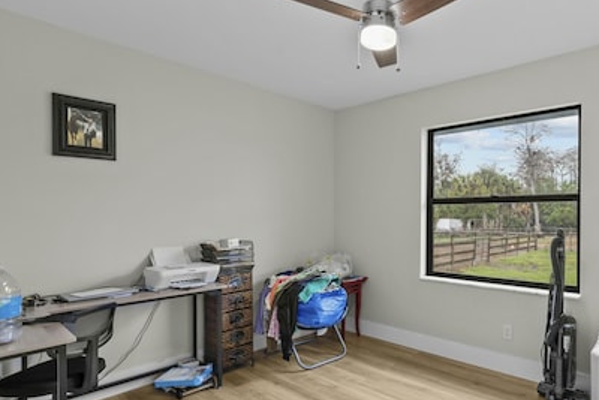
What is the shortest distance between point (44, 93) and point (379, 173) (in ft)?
9.18

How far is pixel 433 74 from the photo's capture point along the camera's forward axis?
3.38 m

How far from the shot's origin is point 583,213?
2.66 m

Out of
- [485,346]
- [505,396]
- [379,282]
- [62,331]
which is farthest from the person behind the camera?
[379,282]

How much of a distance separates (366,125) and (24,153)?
2.89 meters

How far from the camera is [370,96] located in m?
4.13

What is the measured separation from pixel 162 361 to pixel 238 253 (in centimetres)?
102

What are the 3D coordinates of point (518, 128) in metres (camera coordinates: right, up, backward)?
(1.90, 0.62, -3.20)

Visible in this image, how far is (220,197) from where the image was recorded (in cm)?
382

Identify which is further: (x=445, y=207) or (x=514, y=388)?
(x=445, y=207)

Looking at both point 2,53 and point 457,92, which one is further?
point 457,92

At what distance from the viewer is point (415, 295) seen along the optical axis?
12.5 ft

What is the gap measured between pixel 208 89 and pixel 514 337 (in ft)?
11.0

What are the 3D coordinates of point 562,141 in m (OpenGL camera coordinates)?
(2.12, 0.47, -2.92)

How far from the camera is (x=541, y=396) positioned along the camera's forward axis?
2620mm

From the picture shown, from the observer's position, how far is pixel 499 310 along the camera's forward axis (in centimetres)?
312

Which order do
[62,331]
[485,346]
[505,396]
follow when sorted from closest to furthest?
[62,331], [505,396], [485,346]

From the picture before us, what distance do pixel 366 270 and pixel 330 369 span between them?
1.21m

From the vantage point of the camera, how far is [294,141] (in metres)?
4.36

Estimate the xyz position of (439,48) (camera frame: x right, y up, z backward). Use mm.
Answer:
(1051, 1118, -2861)

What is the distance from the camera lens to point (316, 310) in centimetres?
341

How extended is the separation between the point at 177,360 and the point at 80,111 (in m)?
2.04

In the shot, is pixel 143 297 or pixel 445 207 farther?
pixel 445 207
